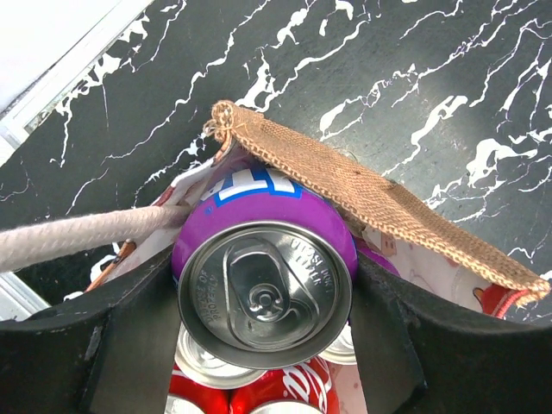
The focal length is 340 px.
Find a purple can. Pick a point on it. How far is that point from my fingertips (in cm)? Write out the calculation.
Where the fingertips would meet: at (265, 252), depth ≈ 14.9 cm
Purple can: at (265, 260), depth ≈ 10.2 cm
Forward = object depth - fingertip depth = 10.2 - 14.9 = -4.7 cm
Right of the fingertips ≈ 0.0 cm
Down from the fingertips ≈ -0.3 cm
Straight-line distance = √(forward² + right² + down²) = √((-4.7)² + 0.0² + (-0.3)²) = 4.7 cm
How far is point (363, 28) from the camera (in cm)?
24.5
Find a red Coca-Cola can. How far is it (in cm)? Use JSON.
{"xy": [304, 383], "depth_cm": 17.9}
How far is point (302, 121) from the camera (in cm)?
25.8
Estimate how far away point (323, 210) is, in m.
0.115
